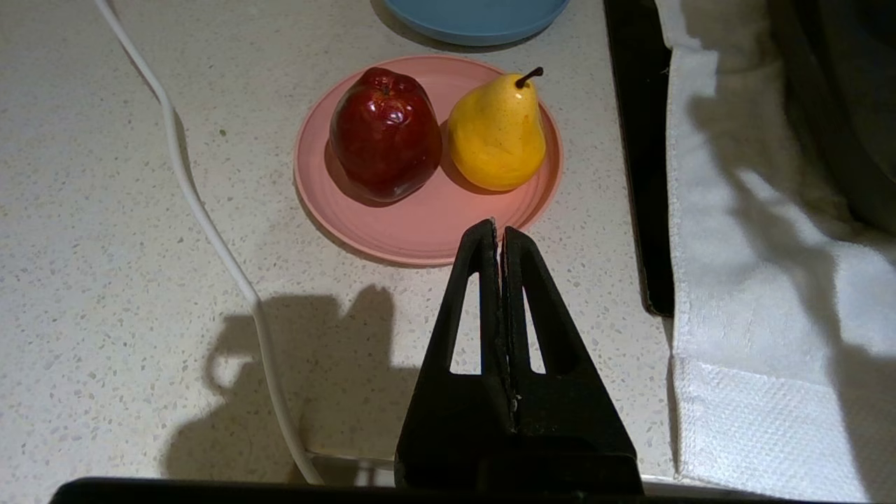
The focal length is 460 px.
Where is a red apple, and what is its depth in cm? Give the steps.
Pixel: (383, 127)
Edge pixels: (357, 80), (416, 189)
Size in pixels = √((416 - 357)² + (189 - 80)²) = 124 px
Actual size ≈ 7.7 cm
Depth = focal length × actual size / size in pixels = 460 × 7.7 / 124 = 28.6 cm
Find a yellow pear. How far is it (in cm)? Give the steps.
Pixel: (495, 135)
Edge pixels: (494, 79), (498, 190)
Size in pixels = √((498 - 494)² + (190 - 79)²) = 111 px
Actual size ≈ 7.5 cm
Depth = focal length × actual size / size in pixels = 460 × 7.5 / 111 = 31.1 cm
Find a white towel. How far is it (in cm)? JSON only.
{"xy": [785, 334], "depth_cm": 29.5}
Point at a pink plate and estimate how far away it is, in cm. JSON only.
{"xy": [406, 232], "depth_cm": 32.4}
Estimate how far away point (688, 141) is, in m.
0.375
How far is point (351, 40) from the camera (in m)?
0.426
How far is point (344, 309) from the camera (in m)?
0.300
